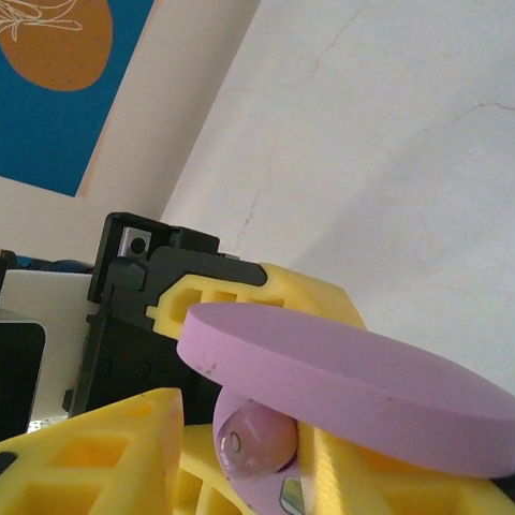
**Question:** Could you tell me how far to the left or right the lilac earbud at pixel column 256, row 439 is from the fingers?
**Answer:** 0.4 cm to the right

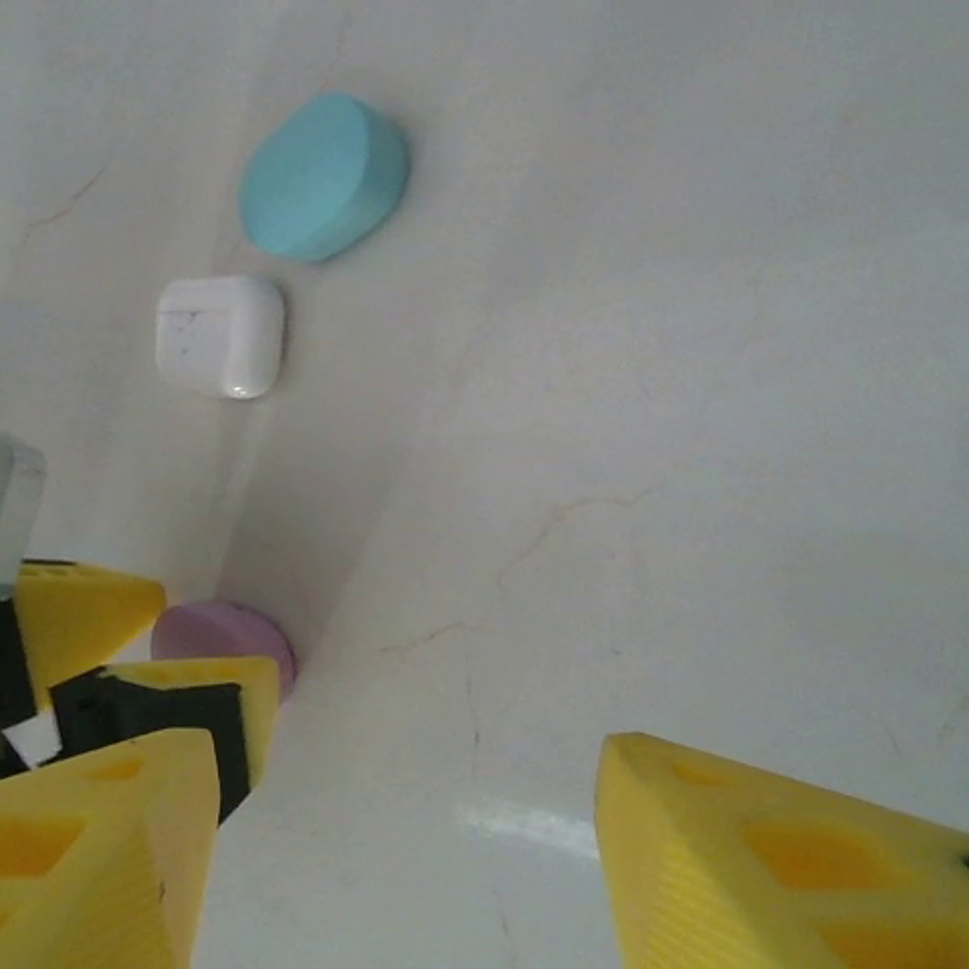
**Question:** Could you tell me how far to the left or right the light blue oval case at pixel column 326, row 176 is from the fingers?
**Answer:** 2.5 cm to the left

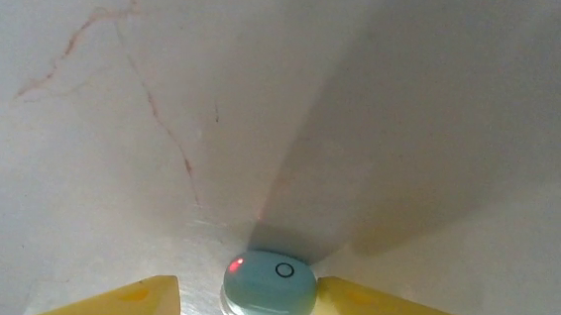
**Question:** Could you tell me how far to the left or right the light blue oval case at pixel column 269, row 288 is from the fingers?
**Answer:** 0.5 cm to the right

